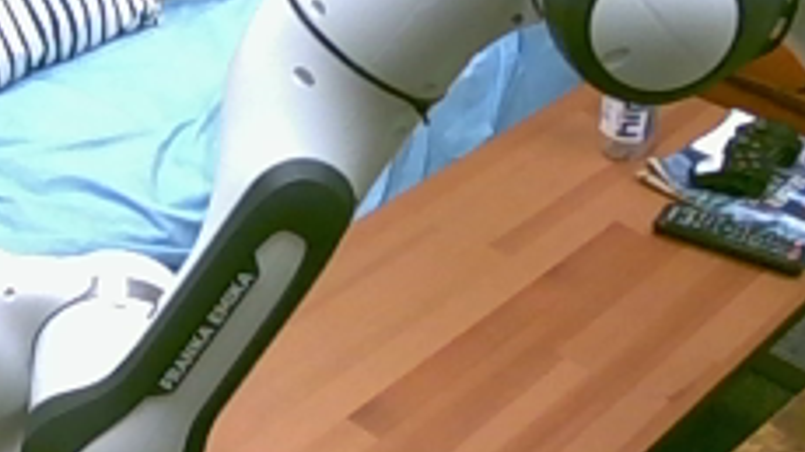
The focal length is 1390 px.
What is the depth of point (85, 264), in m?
0.847
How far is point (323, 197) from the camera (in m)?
0.728
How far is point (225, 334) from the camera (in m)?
0.748
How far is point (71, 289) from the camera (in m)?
0.830
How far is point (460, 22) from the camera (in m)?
0.728
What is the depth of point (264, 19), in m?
0.749
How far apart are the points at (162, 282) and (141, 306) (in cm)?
3.5
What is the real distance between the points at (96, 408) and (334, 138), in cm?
19.5
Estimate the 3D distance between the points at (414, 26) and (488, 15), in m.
0.045
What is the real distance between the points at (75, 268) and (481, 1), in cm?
29.9
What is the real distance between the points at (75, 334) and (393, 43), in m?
0.255
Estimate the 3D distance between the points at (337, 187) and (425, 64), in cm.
8.0
